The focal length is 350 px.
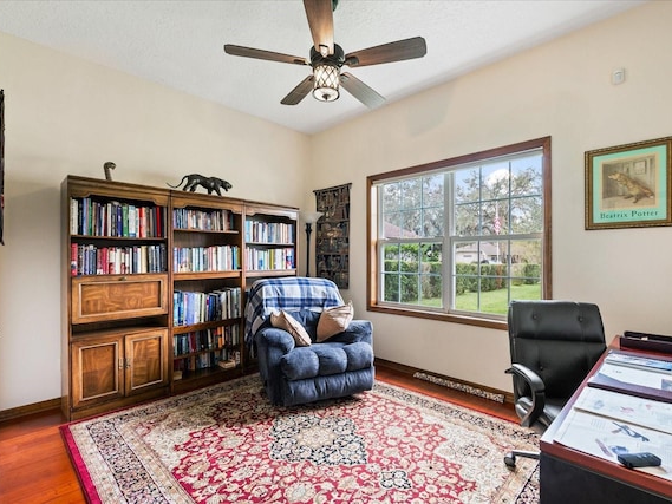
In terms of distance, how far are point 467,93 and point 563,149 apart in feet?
3.27

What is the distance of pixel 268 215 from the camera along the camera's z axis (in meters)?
4.02

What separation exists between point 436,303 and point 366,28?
245cm

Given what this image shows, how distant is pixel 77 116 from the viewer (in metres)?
2.94

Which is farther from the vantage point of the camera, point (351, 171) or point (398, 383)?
point (351, 171)

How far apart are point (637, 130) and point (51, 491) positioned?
13.3 feet

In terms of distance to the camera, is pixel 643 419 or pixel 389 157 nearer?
pixel 643 419

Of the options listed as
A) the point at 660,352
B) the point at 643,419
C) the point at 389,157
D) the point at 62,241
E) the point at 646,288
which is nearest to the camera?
the point at 643,419

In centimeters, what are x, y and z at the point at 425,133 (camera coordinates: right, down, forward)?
(89, -117, 344)

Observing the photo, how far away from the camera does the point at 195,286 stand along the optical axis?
360 cm

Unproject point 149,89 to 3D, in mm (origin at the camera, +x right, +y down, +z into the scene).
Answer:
(-1743, -1525, 3314)

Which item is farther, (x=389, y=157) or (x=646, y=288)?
(x=389, y=157)

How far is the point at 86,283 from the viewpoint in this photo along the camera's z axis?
8.77 ft

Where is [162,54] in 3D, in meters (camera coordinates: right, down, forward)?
(-1.41, -1.61, 2.88)

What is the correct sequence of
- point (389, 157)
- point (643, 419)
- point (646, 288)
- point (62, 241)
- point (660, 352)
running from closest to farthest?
1. point (643, 419)
2. point (660, 352)
3. point (646, 288)
4. point (62, 241)
5. point (389, 157)

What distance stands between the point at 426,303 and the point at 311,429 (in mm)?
1725

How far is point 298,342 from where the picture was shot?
296 centimetres

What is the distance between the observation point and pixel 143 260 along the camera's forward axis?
300 centimetres

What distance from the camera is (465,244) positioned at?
3.26 meters

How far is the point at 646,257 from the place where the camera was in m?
2.25

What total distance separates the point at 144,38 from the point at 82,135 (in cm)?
97

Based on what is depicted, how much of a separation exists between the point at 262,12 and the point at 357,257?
251 cm

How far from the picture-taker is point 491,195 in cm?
309
